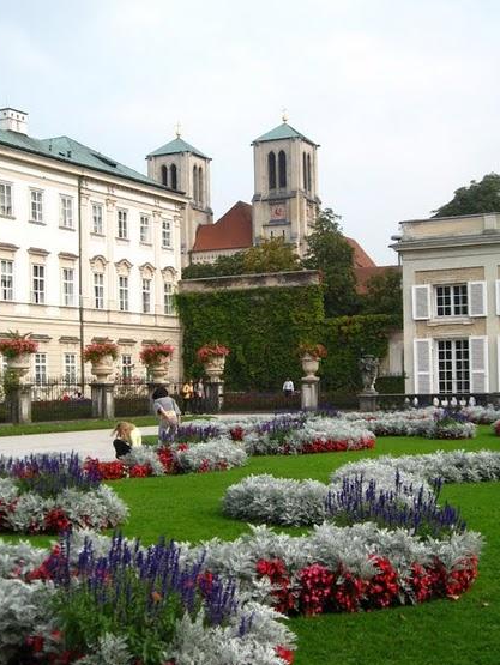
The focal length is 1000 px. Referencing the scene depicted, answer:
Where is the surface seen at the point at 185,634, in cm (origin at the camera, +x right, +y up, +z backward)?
(-31, -145, -478)

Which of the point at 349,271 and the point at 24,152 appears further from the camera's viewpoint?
the point at 349,271

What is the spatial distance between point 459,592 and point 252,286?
140 ft

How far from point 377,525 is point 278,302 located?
4131 cm

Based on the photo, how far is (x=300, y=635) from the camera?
6264mm

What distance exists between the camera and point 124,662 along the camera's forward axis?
4.65 meters

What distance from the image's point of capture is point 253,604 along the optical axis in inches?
219

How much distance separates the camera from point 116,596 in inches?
196

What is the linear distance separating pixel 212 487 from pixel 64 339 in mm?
35127

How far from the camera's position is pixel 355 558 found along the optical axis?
6.81 meters

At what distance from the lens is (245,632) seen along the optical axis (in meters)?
5.07

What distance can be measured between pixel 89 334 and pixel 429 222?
17374 millimetres

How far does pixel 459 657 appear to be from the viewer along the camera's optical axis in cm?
583

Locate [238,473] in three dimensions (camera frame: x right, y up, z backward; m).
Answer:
(-0.18, -2.16, -15.27)

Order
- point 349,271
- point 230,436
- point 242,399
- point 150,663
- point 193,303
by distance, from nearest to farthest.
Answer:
point 150,663
point 230,436
point 242,399
point 193,303
point 349,271

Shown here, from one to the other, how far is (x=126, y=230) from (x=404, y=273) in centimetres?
1648

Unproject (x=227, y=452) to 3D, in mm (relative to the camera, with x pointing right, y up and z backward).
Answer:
(-370, -1946, -16229)

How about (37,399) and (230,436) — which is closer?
(230,436)

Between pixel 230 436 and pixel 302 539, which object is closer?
pixel 302 539

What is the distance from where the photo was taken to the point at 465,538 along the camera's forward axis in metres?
7.40

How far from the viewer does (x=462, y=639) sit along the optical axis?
6.18 meters

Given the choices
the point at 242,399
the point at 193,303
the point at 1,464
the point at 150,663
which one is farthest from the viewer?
the point at 193,303

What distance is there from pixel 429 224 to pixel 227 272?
2899 cm
